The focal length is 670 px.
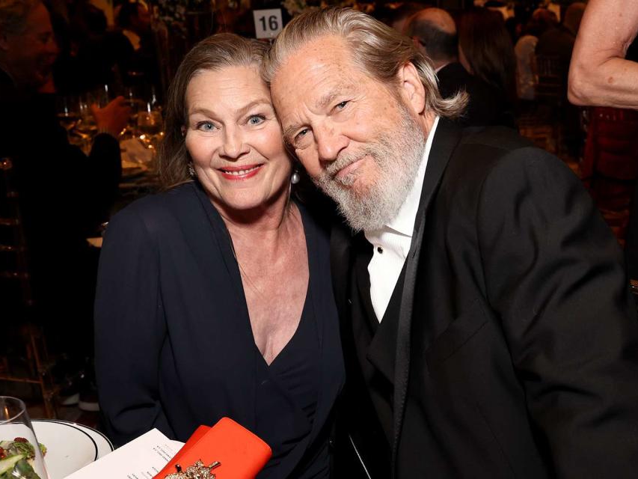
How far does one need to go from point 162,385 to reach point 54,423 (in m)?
0.51

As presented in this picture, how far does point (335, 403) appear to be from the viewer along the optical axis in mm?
1969

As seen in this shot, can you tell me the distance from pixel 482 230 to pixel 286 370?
91 cm

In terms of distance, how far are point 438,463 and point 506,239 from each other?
532 mm

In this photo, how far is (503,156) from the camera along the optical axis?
125 centimetres

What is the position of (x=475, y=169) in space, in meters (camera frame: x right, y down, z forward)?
(0.31, -0.14, 1.31)

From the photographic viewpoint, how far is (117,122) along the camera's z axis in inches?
151

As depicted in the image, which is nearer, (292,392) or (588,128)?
(292,392)

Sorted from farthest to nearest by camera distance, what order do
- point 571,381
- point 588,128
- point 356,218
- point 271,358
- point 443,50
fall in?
point 588,128
point 443,50
point 271,358
point 356,218
point 571,381

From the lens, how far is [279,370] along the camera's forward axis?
6.39ft

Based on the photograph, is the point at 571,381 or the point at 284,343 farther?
the point at 284,343

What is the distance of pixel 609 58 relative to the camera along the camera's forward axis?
187 centimetres

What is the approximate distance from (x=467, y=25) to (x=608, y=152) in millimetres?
1623

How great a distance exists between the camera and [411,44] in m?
1.80

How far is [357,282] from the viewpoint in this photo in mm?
1839

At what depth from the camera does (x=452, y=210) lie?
52.4 inches

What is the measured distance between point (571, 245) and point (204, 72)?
1168 millimetres

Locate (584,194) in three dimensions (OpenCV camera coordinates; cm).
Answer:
(48, -8, 121)

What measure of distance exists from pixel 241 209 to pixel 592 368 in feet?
3.87

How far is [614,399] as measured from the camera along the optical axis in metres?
1.07

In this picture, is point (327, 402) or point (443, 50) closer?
point (327, 402)

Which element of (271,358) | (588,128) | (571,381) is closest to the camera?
(571,381)

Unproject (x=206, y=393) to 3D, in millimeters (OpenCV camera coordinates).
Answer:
(-310, 423, 1853)
